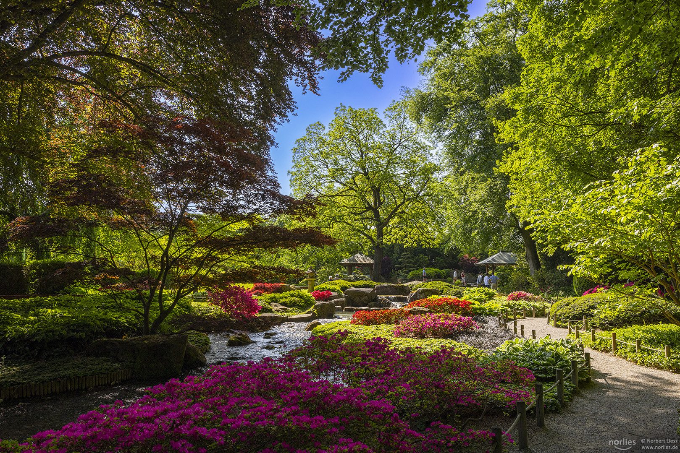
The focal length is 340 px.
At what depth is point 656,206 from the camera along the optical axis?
4.46 metres

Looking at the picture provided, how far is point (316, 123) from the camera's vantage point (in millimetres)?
21734

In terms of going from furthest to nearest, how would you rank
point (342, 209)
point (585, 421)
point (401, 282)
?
point (401, 282), point (342, 209), point (585, 421)

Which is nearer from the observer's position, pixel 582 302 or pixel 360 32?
pixel 360 32

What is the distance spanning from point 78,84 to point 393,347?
28.2ft

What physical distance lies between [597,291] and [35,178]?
1365 centimetres

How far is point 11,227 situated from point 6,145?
274cm

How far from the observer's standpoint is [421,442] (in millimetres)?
3066

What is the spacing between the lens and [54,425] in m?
4.01

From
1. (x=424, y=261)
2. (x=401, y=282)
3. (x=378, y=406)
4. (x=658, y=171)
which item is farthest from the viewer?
(x=424, y=261)

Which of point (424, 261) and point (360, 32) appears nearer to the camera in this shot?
point (360, 32)

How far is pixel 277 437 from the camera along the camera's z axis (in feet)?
8.44

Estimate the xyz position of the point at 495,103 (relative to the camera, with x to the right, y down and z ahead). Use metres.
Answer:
(7.50, -5.91, 16.55)

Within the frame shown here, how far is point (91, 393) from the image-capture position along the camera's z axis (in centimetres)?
514

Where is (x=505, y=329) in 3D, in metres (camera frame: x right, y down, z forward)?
(4.36, 2.71, 9.05)

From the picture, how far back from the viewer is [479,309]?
1144cm

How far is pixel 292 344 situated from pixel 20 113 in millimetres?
8089

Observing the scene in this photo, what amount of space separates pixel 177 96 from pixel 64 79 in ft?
7.65

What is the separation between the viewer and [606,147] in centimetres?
804

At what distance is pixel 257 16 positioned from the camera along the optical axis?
7.33m

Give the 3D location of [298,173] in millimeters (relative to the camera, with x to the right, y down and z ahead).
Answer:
(-2603, -3300, 21531)

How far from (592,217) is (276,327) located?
860 centimetres

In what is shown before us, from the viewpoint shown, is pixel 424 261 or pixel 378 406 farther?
pixel 424 261
